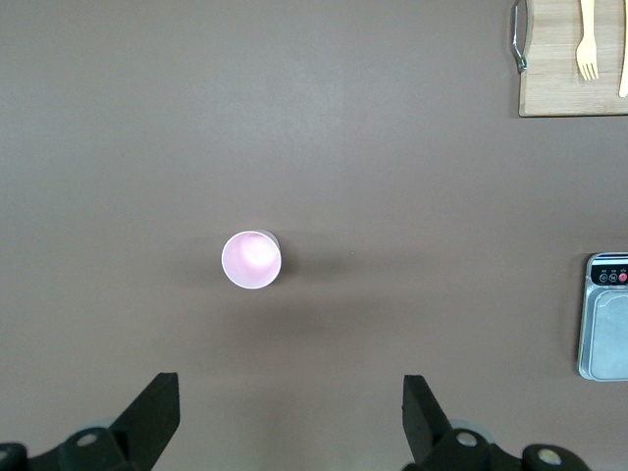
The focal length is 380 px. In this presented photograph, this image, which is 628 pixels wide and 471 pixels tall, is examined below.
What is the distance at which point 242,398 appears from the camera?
0.608m

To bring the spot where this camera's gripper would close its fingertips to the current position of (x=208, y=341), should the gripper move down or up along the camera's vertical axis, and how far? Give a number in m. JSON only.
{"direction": "down", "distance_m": 0.097}

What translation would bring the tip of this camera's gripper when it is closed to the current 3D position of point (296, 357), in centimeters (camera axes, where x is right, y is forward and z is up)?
(-2.1, 43.2, -12.3)

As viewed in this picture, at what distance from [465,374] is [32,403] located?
2.278 feet

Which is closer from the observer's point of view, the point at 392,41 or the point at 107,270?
the point at 392,41

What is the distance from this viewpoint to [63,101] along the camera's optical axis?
1.718 ft

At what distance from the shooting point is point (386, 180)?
549 mm

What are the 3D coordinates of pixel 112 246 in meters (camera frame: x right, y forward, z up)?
(-0.304, 0.561, -0.010)

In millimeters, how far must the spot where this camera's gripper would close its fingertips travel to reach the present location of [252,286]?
348

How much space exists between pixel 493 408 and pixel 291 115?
56.1 centimetres

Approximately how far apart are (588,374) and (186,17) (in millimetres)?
784

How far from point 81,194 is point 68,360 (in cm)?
26.4

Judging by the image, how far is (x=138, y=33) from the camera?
51.0cm

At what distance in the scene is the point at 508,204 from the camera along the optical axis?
55.9cm

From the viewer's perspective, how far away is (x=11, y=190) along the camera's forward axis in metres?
0.544

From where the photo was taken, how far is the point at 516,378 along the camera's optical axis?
0.608 m

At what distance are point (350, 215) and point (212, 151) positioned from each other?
21.8cm

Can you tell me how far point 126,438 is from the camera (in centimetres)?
11.3

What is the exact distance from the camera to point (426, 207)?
0.557 meters

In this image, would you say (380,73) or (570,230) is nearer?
(380,73)

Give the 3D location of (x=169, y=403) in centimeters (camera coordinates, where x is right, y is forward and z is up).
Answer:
(-5.5, 14.1, -6.1)

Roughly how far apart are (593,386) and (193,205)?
69.3cm

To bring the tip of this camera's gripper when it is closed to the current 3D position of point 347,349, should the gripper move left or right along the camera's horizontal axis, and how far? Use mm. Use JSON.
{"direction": "right", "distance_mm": 59}

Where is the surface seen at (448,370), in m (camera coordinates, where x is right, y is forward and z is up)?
(0.210, 0.604, -0.209)
